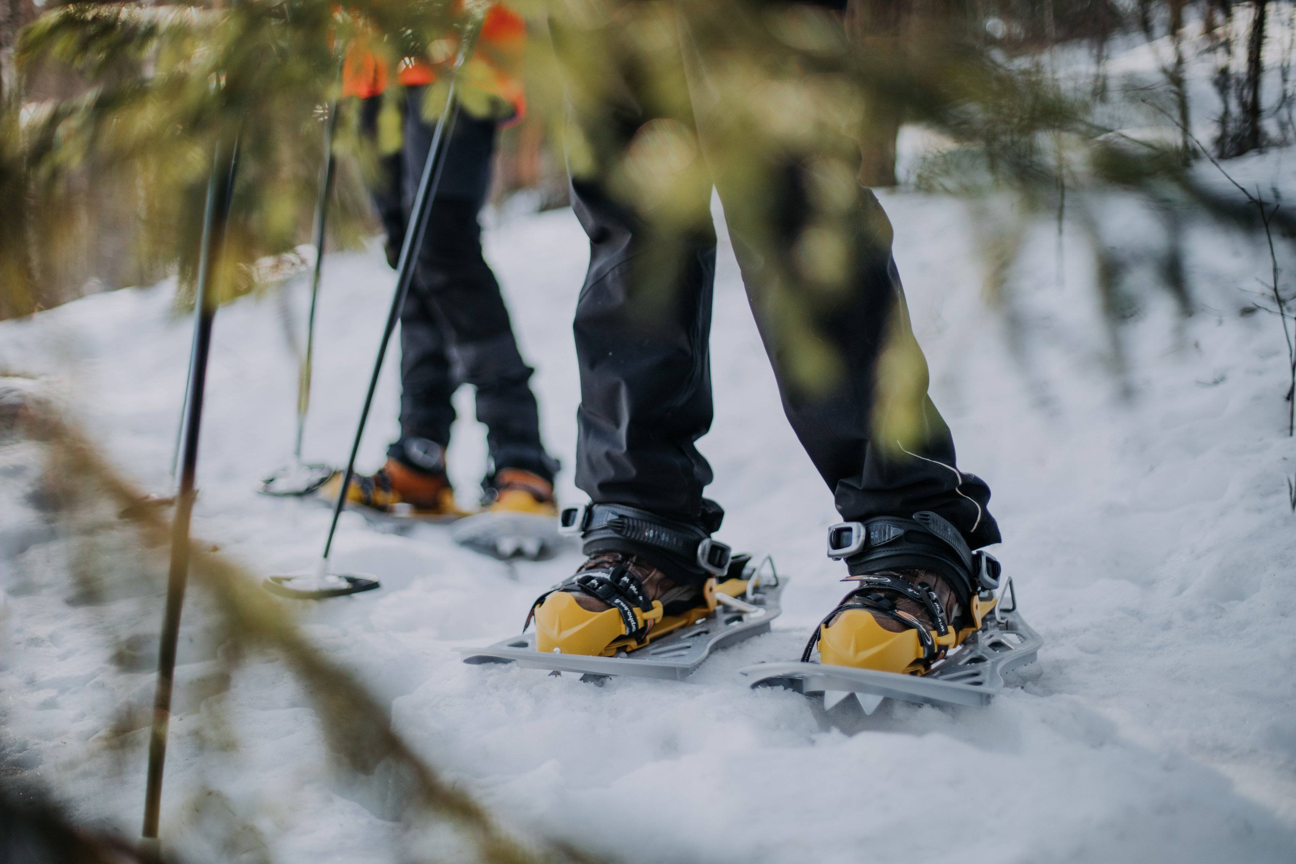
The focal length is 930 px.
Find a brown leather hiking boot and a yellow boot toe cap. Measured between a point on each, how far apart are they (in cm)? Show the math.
Brown leather hiking boot: at (644, 576), depth: about 109.6 cm
Yellow boot toe cap: at (868, 644), depth: about 89.9 cm
Difference across the image: about 22.0 cm
Depth difference = 109.6 - 89.9 = 19.7 cm
Total distance = sqrt(difference across the image^2 + depth difference^2) = sqrt(22.0^2 + 19.7^2) = 29.5 cm
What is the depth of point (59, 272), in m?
0.598
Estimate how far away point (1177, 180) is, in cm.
51.4
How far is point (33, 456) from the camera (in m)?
0.562
